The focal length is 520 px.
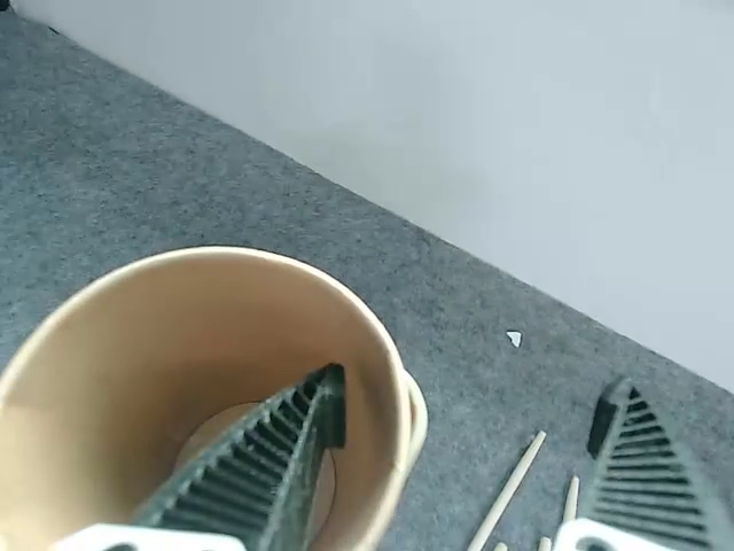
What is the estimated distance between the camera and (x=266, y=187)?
0.900 ft

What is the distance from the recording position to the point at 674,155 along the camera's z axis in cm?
26.8

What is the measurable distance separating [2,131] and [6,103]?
0.059 feet

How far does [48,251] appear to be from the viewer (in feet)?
0.788

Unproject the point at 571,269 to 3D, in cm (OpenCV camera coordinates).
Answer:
(10.6, -0.4, 28.7)

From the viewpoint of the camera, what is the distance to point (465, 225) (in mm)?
287

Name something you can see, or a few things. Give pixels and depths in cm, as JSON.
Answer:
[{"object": "wall", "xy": [459, 115], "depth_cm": 31.7}]

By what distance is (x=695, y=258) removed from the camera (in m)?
0.290

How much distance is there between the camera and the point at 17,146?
26.0 cm

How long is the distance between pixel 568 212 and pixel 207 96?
21.6 cm

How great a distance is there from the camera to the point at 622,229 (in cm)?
29.6

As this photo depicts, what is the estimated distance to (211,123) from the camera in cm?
28.6

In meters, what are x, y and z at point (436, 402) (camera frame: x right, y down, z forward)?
(0.026, 0.059, 0.243)

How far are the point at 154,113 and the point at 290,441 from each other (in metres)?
0.243

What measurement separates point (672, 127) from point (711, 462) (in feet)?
0.543
